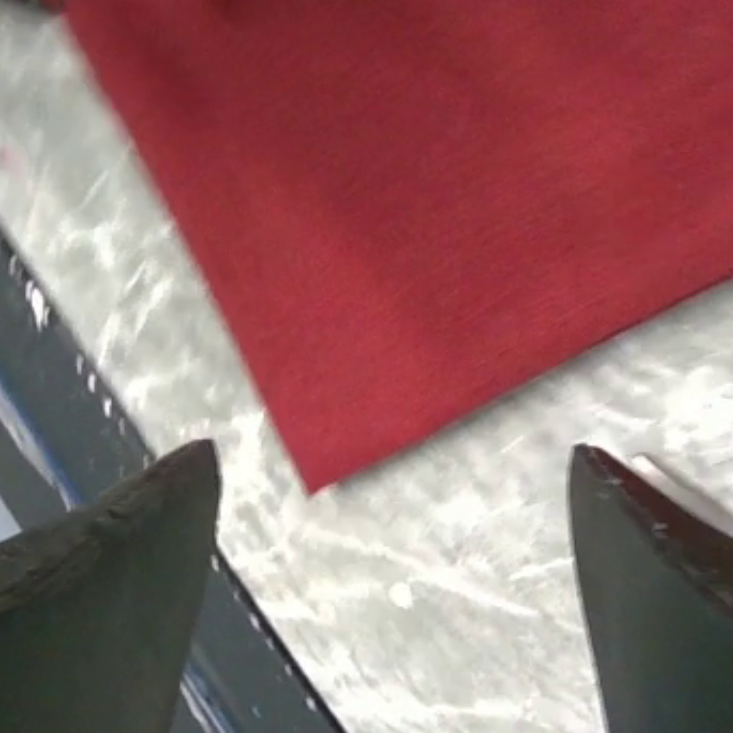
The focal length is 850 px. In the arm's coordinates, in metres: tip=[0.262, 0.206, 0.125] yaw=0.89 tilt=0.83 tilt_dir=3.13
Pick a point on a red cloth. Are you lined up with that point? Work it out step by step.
Red cloth: pixel (461, 110)
Spot straight below the gripper: (628, 340)
Gap right in the image ≈ -0.050 m
Gap up in the image ≈ 0.065 m
Image right, in the arm's axes = (cos(yaw), sin(yaw)) = (cos(0.89), sin(0.89)) = (0.629, 0.777)
Image up, in the arm's axes = (-sin(yaw), cos(yaw)) = (-0.777, 0.629)
Move = gap right × image right + gap up × image up = -0.050 × (0.629, 0.777) + 0.065 × (-0.777, 0.629) = (-0.082, 0.002) m
New position = tip + move = (0.262, 0.206) + (-0.082, 0.002) = (0.180, 0.208) m
Distance to move = √((-0.082)² + 0.002²) = 0.082 m
Lined up (within 0.02 m)? 0.082 ≥ 0.02, so no
